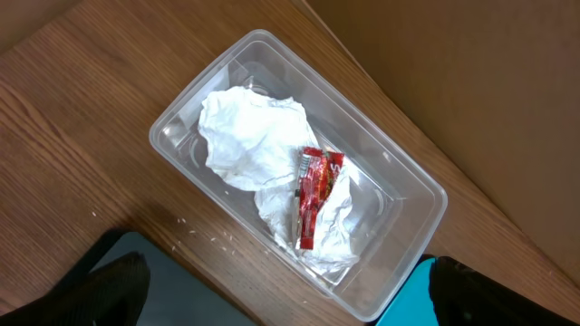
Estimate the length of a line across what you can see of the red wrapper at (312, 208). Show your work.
Actual size ≈ 13.1 cm
Opposite edges: (305, 248), (323, 151)
Apparent size = √((323 - 305)² + (248 - 151)²) = 99 px
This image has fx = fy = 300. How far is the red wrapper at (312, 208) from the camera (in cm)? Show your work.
Distance = focal length × actual size / apparent size = 300 × 13.1 / 99 = 39.7 cm
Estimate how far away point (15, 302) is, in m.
0.33
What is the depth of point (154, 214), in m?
0.38
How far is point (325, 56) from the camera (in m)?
0.47
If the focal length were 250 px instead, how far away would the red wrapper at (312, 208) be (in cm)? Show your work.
Distance = focal length × actual size / apparent size = 250 × 13.1 / 99 = 33.1 cm
